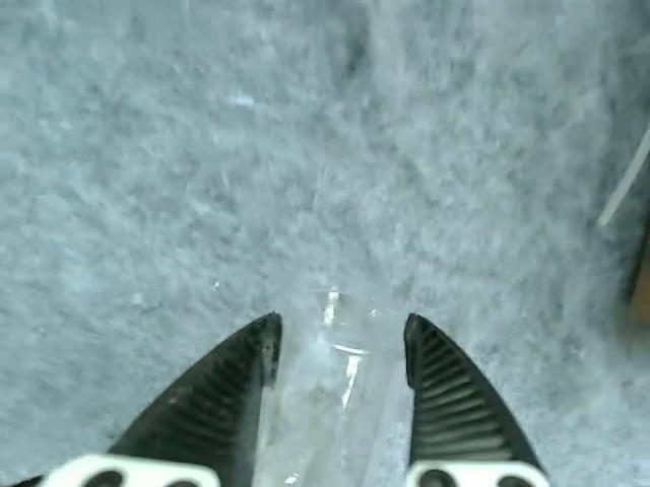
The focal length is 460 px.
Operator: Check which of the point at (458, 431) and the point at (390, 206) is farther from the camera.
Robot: The point at (390, 206)
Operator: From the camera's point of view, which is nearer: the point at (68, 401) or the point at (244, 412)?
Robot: The point at (244, 412)
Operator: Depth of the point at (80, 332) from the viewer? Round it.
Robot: 0.15 meters
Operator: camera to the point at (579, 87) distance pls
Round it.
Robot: 0.15 meters
